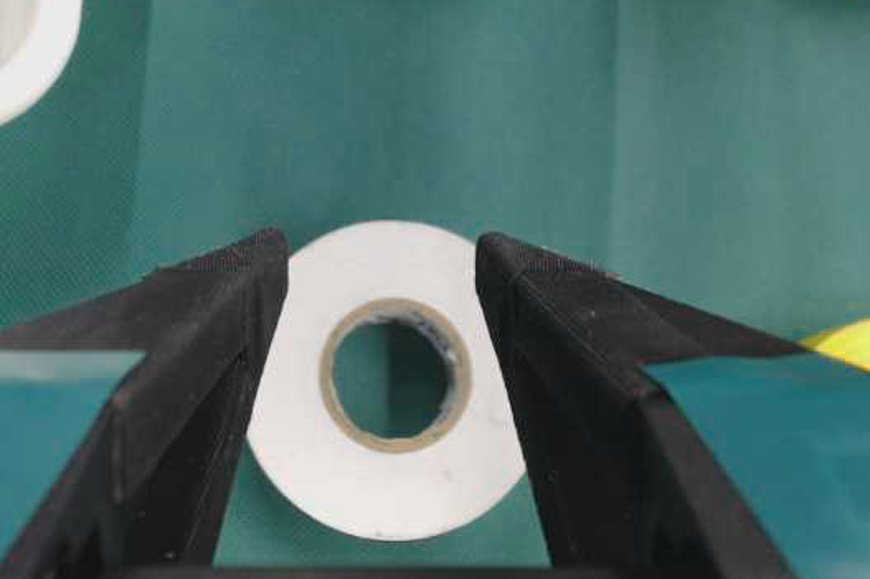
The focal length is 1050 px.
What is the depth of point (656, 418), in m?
0.09
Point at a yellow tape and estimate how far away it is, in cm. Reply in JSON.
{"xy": [867, 343], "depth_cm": 26.7}
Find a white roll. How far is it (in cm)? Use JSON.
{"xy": [372, 273], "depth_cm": 26.0}
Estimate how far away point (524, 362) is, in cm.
13.5
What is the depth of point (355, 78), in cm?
29.1
